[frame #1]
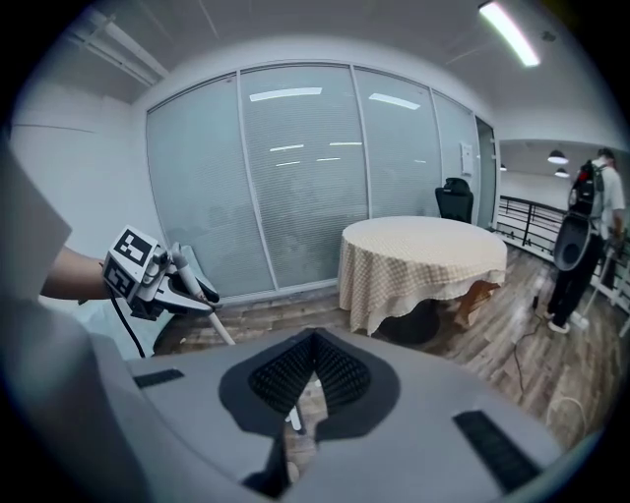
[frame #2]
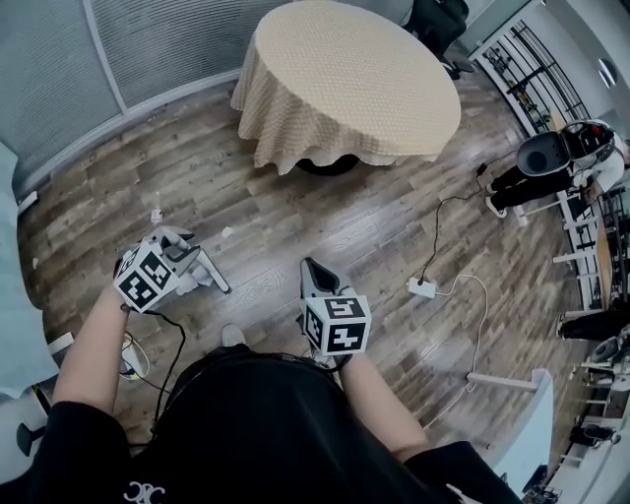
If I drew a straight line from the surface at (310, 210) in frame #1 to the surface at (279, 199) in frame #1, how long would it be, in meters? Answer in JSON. {"estimate_m": 0.30}
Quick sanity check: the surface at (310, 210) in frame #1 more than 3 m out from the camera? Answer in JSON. {"estimate": false}
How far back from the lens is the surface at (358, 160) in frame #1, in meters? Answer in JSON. {"estimate_m": 1.24}
